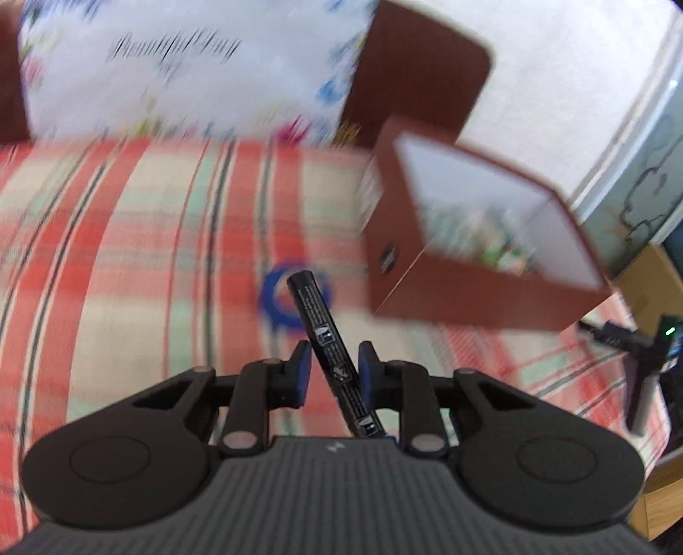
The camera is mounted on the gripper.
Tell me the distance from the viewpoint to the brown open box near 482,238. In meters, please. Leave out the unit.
0.352

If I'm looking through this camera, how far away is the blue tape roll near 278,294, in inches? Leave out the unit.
9.4

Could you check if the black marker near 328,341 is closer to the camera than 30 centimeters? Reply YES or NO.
YES.

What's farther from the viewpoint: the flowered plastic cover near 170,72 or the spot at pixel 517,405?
flowered plastic cover near 170,72

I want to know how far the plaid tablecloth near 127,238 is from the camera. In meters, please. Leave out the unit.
0.242

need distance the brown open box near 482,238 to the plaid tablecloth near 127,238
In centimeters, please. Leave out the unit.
37.9

